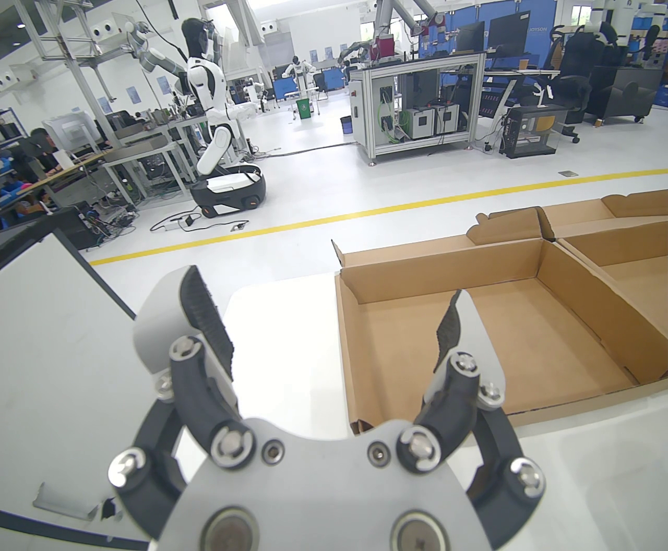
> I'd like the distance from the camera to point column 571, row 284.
0.32 m
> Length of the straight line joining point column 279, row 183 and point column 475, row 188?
2.02 m
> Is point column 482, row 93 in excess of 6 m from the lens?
no
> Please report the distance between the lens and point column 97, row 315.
0.44 m
